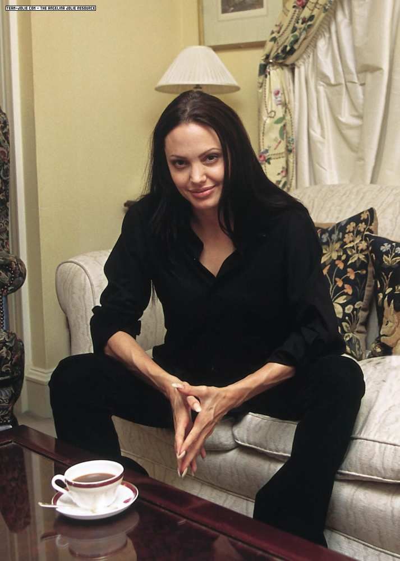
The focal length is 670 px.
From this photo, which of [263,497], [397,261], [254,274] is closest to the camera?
[263,497]

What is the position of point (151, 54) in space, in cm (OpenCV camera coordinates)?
(-22, -104, 306)

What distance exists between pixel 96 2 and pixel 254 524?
2.42 meters

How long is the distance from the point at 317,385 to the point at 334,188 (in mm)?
1081

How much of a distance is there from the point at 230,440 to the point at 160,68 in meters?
2.13

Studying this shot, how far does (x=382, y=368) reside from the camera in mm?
1556

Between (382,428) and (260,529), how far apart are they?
512mm

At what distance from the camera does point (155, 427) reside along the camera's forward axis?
1.61 m

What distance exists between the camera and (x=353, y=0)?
2.53m

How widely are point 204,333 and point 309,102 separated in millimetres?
1523

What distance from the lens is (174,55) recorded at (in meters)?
3.20

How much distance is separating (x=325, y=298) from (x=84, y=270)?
0.74 metres

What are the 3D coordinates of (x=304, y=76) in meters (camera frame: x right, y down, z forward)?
(0.43, -0.84, 2.75)

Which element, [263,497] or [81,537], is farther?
[263,497]

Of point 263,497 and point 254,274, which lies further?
point 254,274

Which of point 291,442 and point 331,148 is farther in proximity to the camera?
point 331,148

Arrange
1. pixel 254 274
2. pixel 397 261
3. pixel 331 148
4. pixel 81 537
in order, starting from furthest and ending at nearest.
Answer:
pixel 331 148 > pixel 397 261 > pixel 254 274 > pixel 81 537

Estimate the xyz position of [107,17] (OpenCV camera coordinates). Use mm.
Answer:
(-389, -1106, 2811)

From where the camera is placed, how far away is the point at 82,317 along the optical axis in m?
1.85

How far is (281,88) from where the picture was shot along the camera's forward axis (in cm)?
276

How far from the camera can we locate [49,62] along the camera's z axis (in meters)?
2.56

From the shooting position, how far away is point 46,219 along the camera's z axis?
262 centimetres

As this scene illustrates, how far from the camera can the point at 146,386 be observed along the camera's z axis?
1.53 m
